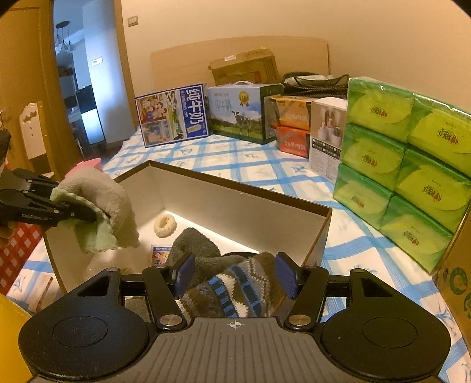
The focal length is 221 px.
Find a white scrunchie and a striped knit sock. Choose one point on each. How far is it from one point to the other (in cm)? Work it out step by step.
White scrunchie: at (165, 225), depth: about 39.7 cm
Striped knit sock: at (235, 286), depth: about 22.6 cm
Offset across the image: about 13.9 cm
Depth offset = 39.7 - 22.6 = 17.1 cm
Total distance = sqrt(offset across the image^2 + depth offset^2) = sqrt(13.9^2 + 17.1^2) = 22.0 cm
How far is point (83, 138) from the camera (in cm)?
262.8
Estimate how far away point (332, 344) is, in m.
0.048
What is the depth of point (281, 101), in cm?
57.6
